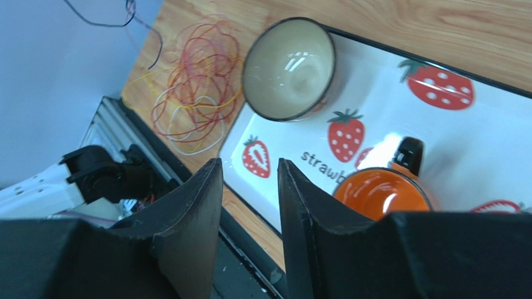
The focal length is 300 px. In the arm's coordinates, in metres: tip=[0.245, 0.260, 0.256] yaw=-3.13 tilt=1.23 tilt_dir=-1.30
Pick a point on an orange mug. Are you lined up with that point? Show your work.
Orange mug: pixel (378, 191)
Where the gripper would land, going straight down: (357, 183)
Offset right in the picture ≈ 0.014 m
Offset up in the picture ≈ -0.007 m
Picture right, in the arm's axes = (cos(yaw), sin(yaw)) = (cos(-3.13), sin(-3.13)) = (-1.000, -0.012)
Picture up, in the arm's axes = (-sin(yaw), cos(yaw)) = (0.012, -1.000)
Move = offset right * picture right + offset up * picture up = 0.014 * (-1.000, -0.012) + (-0.007) * (0.012, -1.000) = (-0.014, 0.007) m
Goal = tip + move = (0.245, 0.260) + (-0.014, 0.007) = (0.231, 0.267) m
Length of the move = sqrt((-0.014)^2 + 0.007^2) = 0.016 m
Lined up (within 0.02 m)? 0.016 < 0.02, so yes
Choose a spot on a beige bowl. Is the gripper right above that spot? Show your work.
Beige bowl: pixel (290, 59)
Where the gripper would land, going straight down: (357, 183)
Offset right in the picture ≈ -0.091 m
Offset up in the picture ≈ 0.174 m
Picture right, in the arm's axes = (cos(yaw), sin(yaw)) = (cos(-3.13), sin(-3.13)) = (-1.000, -0.012)
Picture up, in the arm's axes = (-sin(yaw), cos(yaw)) = (0.012, -1.000)
Move = offset right * picture right + offset up * picture up = -0.091 * (-1.000, -0.012) + 0.174 * (0.012, -1.000) = (0.093, -0.173) m
Goal = tip + move = (0.245, 0.260) + (0.093, -0.173) = (0.338, 0.087) m
Length of the move = sqrt(0.093^2 + (-0.173)^2) = 0.196 m
Lined up (within 0.02 m)? 0.196 >= 0.02, so no
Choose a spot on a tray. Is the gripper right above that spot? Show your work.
Tray: pixel (484, 130)
Where the gripper would land, going straight down: (357, 183)
Offset right in the picture ≈ 0.102 m
Offset up in the picture ≈ 0.050 m
Picture right, in the arm's axes = (cos(yaw), sin(yaw)) = (cos(-3.13), sin(-3.13)) = (-1.000, -0.012)
Picture up, in the arm's axes = (-sin(yaw), cos(yaw)) = (0.012, -1.000)
Move = offset right * picture right + offset up * picture up = 0.102 * (-1.000, -0.012) + 0.050 * (0.012, -1.000) = (-0.101, -0.051) m
Goal = tip + move = (0.245, 0.260) + (-0.101, -0.051) = (0.144, 0.209) m
Length of the move = sqrt((-0.101)^2 + (-0.051)^2) = 0.113 m
Lined up (within 0.02 m)? 0.113 >= 0.02, so no
